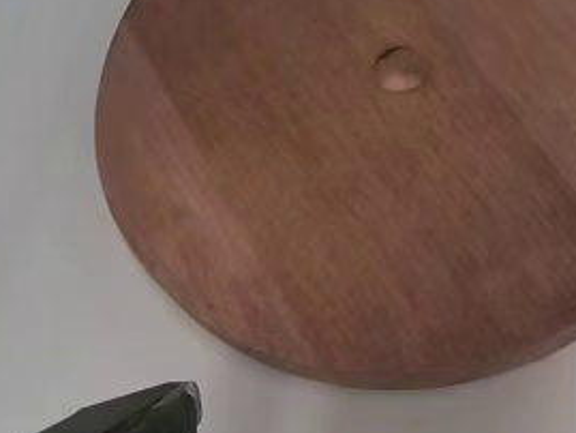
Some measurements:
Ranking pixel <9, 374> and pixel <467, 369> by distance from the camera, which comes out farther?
pixel <9, 374>

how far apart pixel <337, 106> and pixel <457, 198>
about 0.037 m

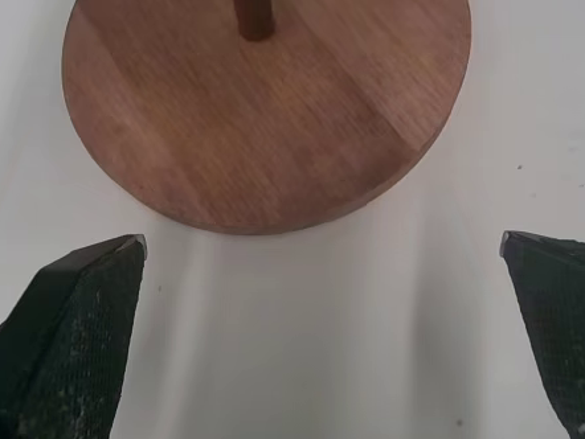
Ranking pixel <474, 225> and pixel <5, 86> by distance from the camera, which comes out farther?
pixel <5, 86>

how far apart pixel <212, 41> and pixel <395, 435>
about 0.141 m

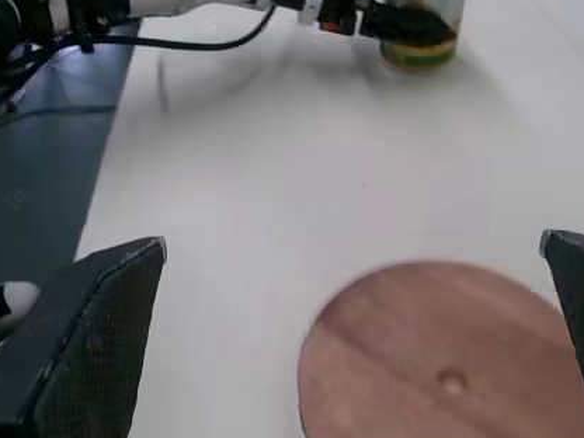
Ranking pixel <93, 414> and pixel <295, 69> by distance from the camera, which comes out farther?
pixel <295, 69>

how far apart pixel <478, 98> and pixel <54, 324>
about 0.419 m

